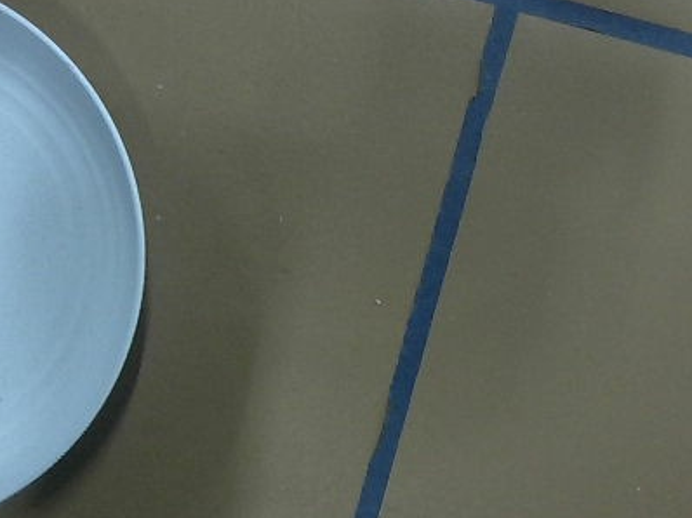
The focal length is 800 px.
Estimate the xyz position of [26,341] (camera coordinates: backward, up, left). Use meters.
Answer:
(-0.340, -0.035, 0.135)

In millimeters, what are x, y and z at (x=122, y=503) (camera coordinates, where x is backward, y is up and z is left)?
(-351, -105, 96)

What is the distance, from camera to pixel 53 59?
31.8 cm

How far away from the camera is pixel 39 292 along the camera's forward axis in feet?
1.113

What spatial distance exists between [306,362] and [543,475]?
11.2 cm

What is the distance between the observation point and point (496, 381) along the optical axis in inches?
13.67

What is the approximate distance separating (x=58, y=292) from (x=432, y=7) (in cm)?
19.9

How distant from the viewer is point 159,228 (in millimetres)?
344

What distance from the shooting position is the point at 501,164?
342 millimetres

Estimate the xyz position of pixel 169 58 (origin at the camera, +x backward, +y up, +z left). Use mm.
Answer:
(-339, 86, 75)

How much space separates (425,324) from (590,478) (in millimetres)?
97

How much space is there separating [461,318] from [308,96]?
0.379ft

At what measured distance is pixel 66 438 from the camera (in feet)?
1.074

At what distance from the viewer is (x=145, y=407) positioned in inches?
13.73

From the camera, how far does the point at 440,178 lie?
34.2 cm

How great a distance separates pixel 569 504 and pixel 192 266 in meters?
0.191

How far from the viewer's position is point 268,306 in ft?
1.134
